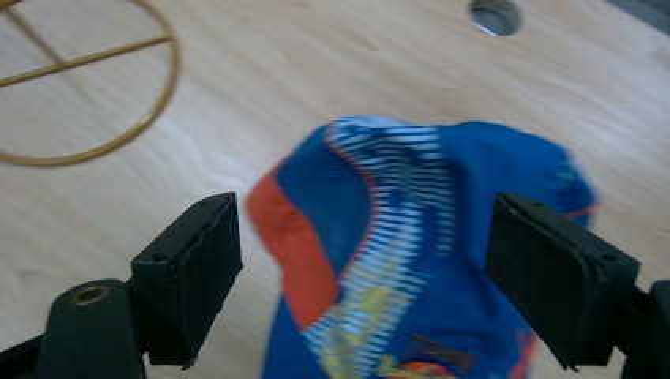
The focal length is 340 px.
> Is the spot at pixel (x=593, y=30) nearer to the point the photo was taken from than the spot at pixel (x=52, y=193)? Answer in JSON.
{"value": false}
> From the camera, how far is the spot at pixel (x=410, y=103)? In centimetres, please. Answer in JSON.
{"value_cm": 28}
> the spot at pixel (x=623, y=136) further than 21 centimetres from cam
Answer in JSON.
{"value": true}
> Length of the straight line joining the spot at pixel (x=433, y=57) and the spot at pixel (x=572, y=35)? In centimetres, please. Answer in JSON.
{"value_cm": 14}
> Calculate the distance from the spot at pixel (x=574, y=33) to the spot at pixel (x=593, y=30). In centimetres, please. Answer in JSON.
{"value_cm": 2}
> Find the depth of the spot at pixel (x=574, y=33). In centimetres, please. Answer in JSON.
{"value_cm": 31}
